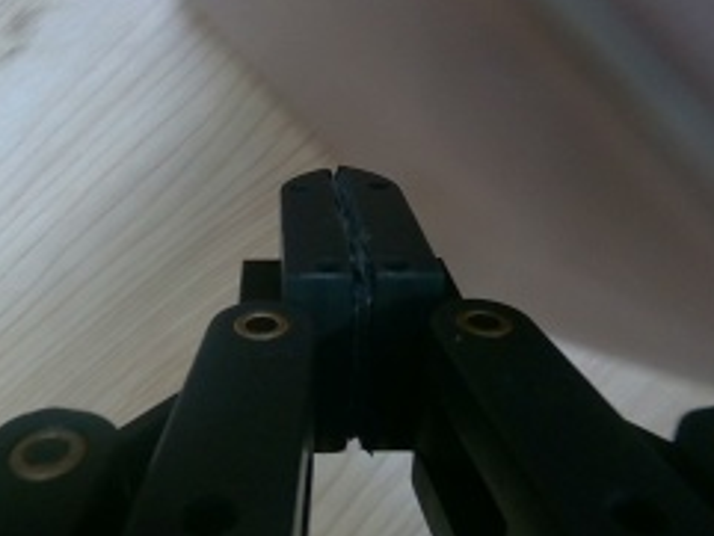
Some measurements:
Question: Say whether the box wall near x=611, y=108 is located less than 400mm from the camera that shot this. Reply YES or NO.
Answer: YES.

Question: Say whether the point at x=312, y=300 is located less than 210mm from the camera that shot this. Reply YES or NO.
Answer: YES.

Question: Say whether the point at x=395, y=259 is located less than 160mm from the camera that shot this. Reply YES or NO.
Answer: YES.

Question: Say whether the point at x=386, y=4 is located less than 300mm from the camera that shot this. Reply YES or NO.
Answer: YES.

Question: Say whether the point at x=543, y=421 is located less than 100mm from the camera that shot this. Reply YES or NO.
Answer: YES.

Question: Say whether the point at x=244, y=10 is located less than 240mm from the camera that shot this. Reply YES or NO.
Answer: YES.

